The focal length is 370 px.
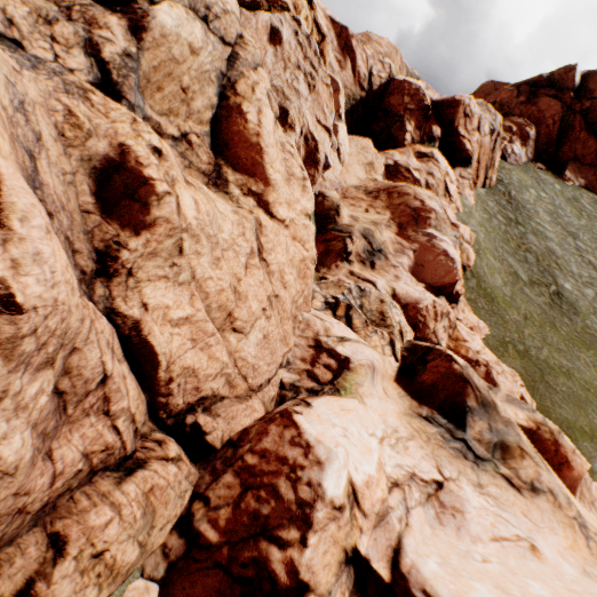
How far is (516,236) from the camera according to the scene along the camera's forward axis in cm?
2689

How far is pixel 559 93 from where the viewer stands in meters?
41.6

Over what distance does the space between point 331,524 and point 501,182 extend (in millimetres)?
35141

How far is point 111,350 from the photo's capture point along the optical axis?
205 inches

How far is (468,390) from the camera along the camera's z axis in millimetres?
10274

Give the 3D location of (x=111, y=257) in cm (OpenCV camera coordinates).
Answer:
(-272, -57, 561)

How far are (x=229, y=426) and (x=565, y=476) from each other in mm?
11702

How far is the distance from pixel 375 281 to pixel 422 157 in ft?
47.2

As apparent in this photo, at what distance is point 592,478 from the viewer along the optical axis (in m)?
14.7

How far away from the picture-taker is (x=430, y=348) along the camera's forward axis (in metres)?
11.6

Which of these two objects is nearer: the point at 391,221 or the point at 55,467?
the point at 55,467

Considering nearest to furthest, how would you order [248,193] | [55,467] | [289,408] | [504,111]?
1. [55,467]
2. [289,408]
3. [248,193]
4. [504,111]

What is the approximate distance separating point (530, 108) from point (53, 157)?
168ft

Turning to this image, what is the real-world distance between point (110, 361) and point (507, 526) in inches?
307

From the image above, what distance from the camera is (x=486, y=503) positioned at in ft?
24.0

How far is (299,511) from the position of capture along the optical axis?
5.36 meters

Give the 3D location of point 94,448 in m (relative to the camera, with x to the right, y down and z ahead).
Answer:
(-2.77, 2.07, 5.07)

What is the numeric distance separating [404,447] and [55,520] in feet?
21.5

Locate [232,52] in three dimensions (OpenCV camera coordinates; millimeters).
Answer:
(-1437, -5487, 8743)

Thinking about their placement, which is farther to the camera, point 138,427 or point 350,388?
point 350,388

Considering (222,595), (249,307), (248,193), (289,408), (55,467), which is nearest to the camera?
(55,467)

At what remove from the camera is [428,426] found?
31.3 ft
